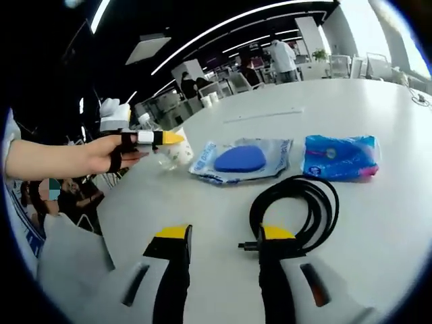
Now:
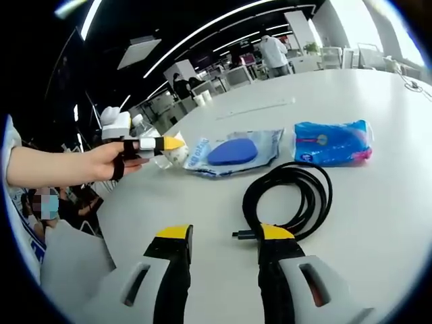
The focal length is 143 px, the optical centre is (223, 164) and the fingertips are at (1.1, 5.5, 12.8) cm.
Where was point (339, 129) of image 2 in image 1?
[348, 144]
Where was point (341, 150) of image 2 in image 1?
[349, 165]
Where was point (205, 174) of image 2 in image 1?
[211, 180]
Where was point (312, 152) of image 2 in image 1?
[321, 166]
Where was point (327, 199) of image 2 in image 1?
[334, 214]
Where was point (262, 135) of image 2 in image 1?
[270, 144]
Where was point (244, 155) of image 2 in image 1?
[251, 163]
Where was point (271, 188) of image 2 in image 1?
[279, 200]
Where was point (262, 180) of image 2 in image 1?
[270, 191]
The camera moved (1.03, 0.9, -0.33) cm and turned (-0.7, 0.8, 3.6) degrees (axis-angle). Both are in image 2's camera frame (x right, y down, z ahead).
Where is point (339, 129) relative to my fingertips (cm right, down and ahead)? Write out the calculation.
Same point in image 1: (348, 144)
Lens distortion: too large to triangulate
Depth by eye ≈ 16.4 cm
Right of the camera ≈ 18.4 cm
Down from the camera ≈ -5.4 cm
Offset = (right, down, depth) - fingertips = (18.4, -5.4, 16.4) - (1.1, 5.5, 12.8) = (17.3, -10.9, 3.6) cm
Between the fingers? no
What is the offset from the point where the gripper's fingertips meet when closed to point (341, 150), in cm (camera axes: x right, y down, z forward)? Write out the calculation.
Same point in image 1: (349, 165)
Lens distortion: too large to triangulate
Depth by eye ≈ 15.9 cm
Right of the camera ≈ 17.9 cm
Down from the camera ≈ -2.0 cm
Offset = (right, down, depth) - fingertips = (17.9, -2.0, 15.9) - (1.1, 5.5, 12.8) = (16.8, -7.5, 3.1) cm
Between the fingers? no
